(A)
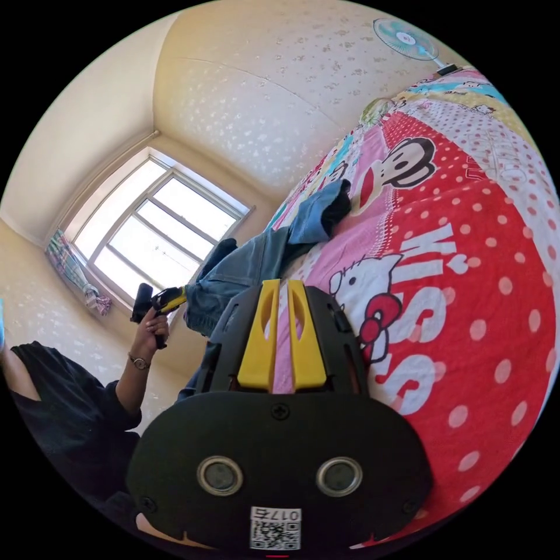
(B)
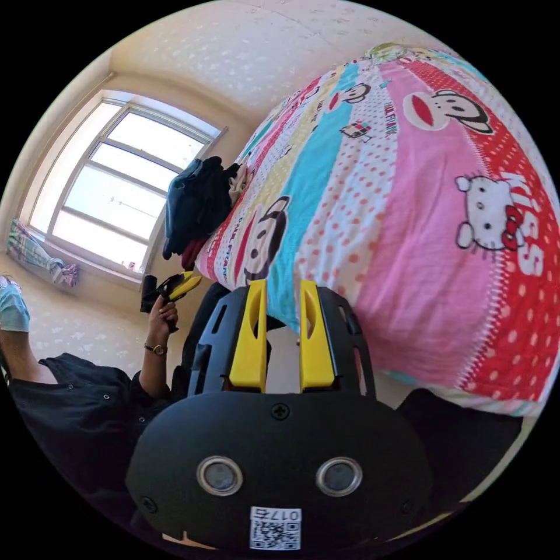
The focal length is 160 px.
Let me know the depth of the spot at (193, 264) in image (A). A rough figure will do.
about 1.8 m

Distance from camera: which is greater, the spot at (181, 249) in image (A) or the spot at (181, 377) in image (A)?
the spot at (181, 249) in image (A)

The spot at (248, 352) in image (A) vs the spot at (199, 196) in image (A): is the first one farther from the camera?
no

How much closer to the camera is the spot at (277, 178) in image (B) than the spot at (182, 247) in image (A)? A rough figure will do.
1.4 m

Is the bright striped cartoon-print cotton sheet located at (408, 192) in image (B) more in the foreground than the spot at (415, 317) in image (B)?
no

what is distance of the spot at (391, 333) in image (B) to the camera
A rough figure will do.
about 0.1 m

